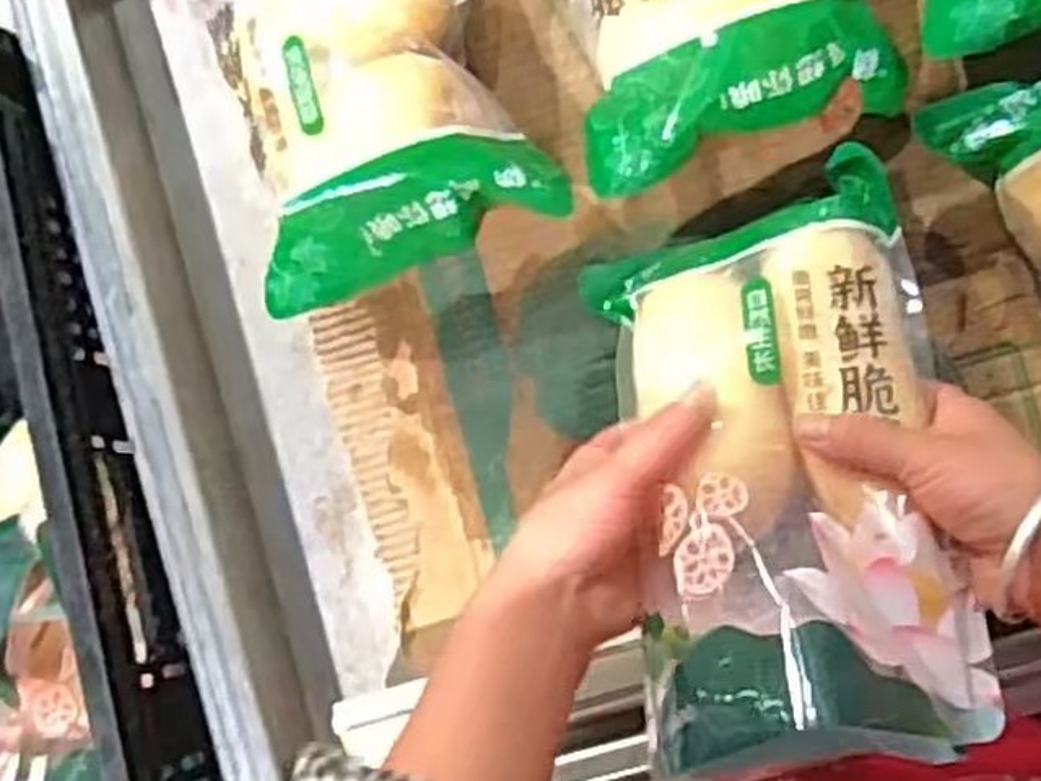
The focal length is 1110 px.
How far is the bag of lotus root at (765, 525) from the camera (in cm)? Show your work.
Edge pixels: (833, 152), (955, 754)
Real size ~ 27.0 cm
Size in pixels = sqrt((955 - 833)**2 + (754 - 152)**2) = 614 px
Depth = focal length * real size / size in pixels = 1110 * 27.0 / 614 = 48.8 cm
